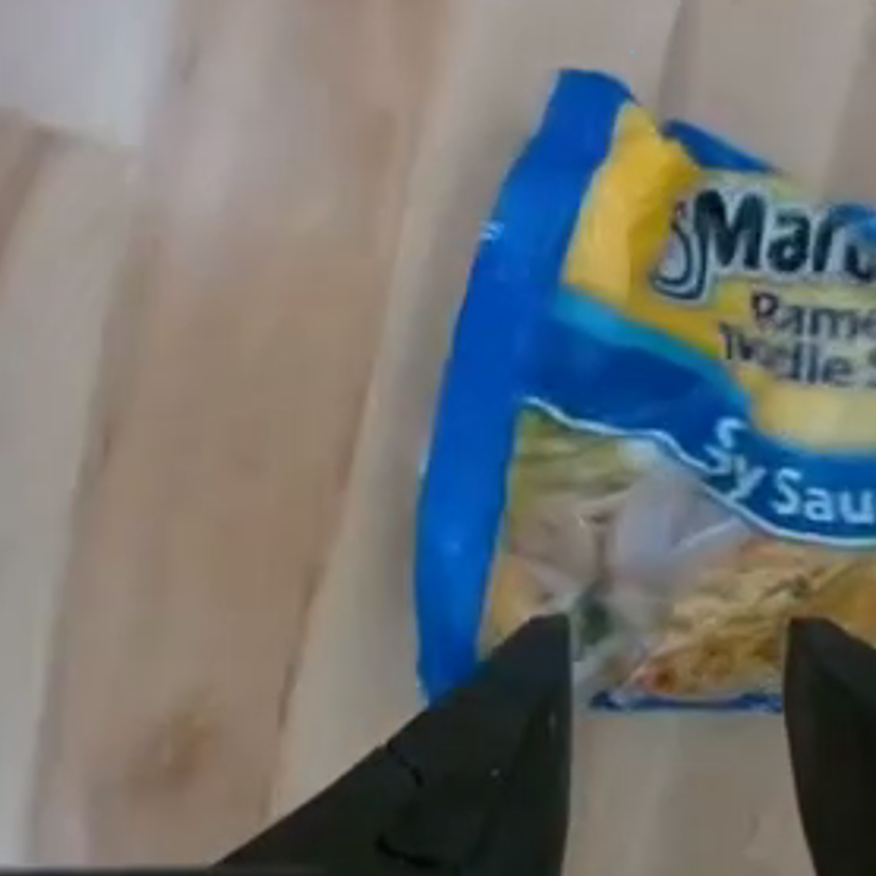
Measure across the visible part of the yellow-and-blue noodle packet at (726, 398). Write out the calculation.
Physical size ≈ 10.4 cm
Opposite edges: (668, 707), (770, 169)
Apparent size = √((770 − 668)² + (707 − 169)²) = 548 px
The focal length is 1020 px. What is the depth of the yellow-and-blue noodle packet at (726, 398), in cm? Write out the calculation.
Depth = focal length × physical size / apparent size = 1020 × 10.4 / 548 = 19.4 cm
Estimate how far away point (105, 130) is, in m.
0.155
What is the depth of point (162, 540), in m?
0.174
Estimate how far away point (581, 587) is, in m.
0.177
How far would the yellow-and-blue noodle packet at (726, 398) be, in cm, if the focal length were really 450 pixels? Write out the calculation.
Depth = focal length × physical size / apparent size = 450 × 10.4 / 548 = 8.5 cm
